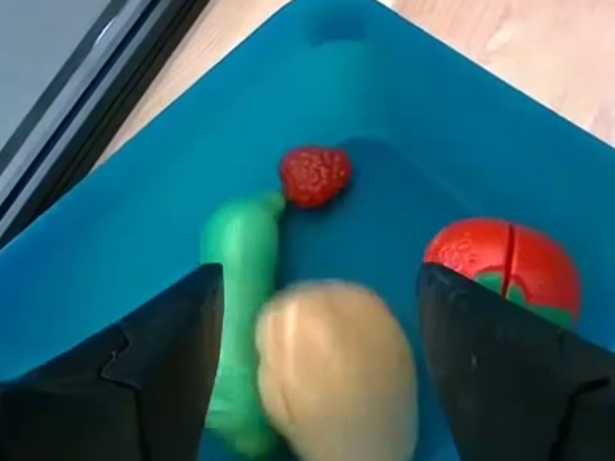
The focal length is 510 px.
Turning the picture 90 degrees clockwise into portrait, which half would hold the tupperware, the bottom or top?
bottom
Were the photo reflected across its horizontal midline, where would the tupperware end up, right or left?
right
